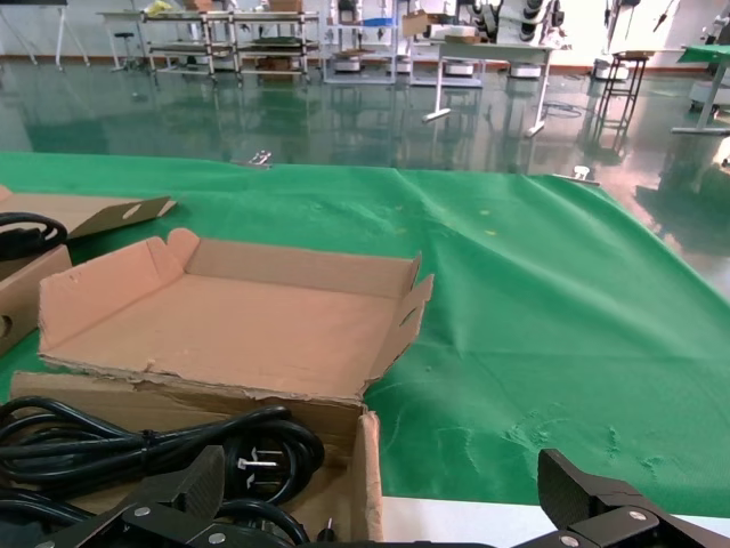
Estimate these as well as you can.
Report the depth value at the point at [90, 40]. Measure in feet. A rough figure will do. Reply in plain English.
The point at [90, 40] lies at roughly 18 ft from the camera.

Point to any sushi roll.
This photo doesn't show any sushi roll.

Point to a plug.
[257, 457]

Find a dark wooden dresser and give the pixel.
This photo doesn't show any dark wooden dresser.

